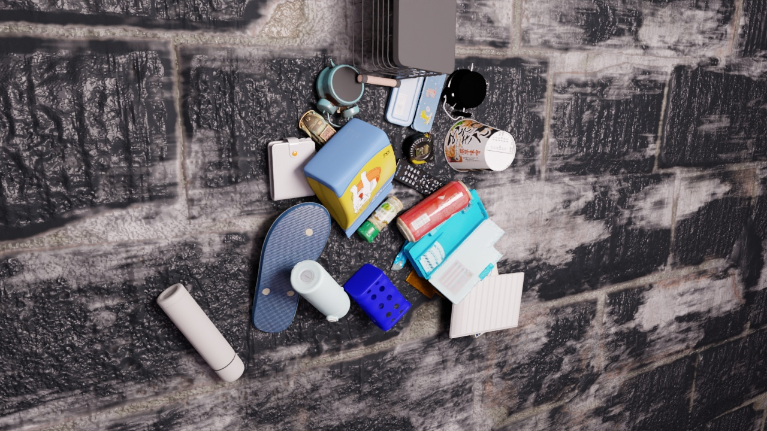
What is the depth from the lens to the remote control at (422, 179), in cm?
122.0
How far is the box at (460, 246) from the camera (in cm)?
127.3
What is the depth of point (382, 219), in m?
1.16
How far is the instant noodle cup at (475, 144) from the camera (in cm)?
122.2
